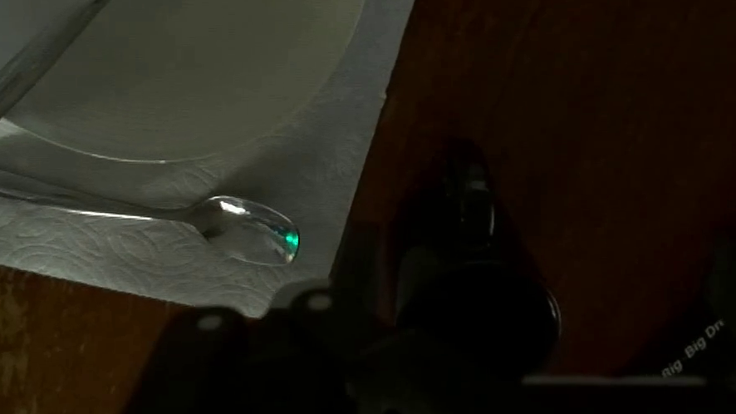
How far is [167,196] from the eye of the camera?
0.355 meters

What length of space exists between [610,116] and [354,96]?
15.1cm

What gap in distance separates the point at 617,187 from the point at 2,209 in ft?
1.174

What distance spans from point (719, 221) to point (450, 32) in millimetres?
218

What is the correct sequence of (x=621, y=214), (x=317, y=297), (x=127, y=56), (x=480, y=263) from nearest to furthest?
(x=317, y=297)
(x=480, y=263)
(x=127, y=56)
(x=621, y=214)

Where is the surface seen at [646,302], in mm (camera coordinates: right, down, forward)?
(189, 65, 401)

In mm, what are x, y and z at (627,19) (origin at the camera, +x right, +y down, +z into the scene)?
(144, -104, 323)

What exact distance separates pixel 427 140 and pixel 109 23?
0.571ft

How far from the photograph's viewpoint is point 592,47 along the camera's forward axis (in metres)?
0.329

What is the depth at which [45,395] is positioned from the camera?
0.419 metres

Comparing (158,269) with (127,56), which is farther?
(158,269)

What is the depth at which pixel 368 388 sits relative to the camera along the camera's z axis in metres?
0.095

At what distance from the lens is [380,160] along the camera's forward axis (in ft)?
1.165

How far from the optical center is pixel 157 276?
1.258 feet

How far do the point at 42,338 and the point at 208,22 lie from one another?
228mm

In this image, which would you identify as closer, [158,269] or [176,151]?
[176,151]

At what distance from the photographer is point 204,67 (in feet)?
1.049

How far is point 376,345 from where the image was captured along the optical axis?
0.318 ft

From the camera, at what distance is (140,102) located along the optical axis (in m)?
0.322

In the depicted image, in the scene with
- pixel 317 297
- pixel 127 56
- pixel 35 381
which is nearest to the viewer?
pixel 317 297

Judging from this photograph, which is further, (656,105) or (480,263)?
(656,105)

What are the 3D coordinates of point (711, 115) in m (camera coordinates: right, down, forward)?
(0.207, -0.055, 0.348)

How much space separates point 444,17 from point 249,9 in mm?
101
